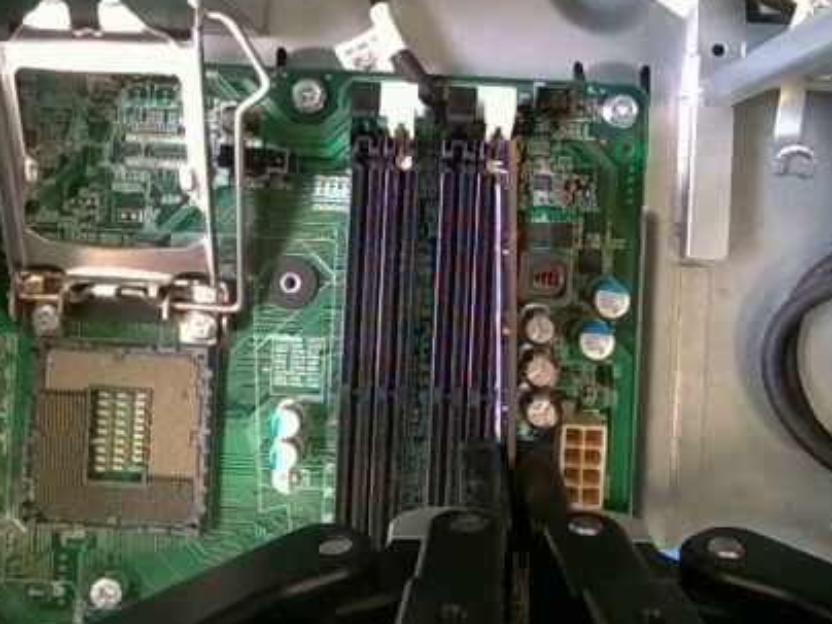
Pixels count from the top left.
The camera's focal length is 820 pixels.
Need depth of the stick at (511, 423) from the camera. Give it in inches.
It's 7.0 inches away.

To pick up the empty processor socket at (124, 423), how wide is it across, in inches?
Roughly 1.6 inches.

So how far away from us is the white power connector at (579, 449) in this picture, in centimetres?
That's 17.8 centimetres.

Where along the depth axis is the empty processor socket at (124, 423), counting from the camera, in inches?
7.4 inches from the camera.

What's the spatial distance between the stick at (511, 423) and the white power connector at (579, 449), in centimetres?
About 1.6 centimetres.

